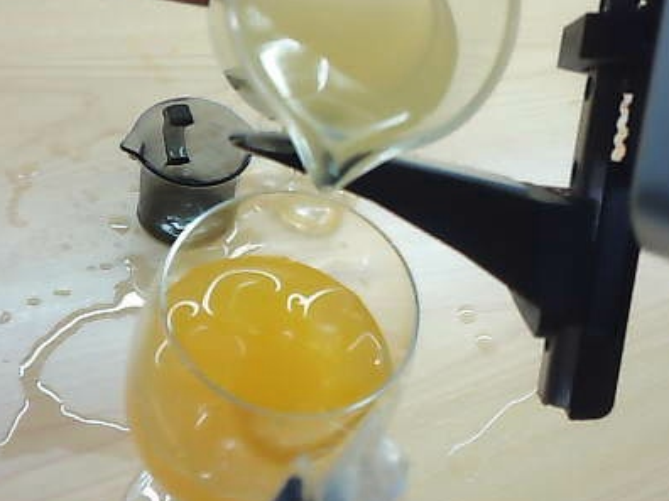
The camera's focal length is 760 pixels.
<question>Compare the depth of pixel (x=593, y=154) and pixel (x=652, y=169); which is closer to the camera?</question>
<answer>Pixel (x=652, y=169).</answer>
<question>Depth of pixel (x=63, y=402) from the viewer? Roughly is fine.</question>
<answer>Around 366 millimeters.</answer>
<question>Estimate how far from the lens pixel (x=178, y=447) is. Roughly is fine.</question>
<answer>Around 205 millimeters.</answer>
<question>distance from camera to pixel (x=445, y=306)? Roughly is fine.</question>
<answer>Around 443 millimeters.</answer>
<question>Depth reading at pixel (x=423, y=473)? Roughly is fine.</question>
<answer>Around 386 millimeters.</answer>
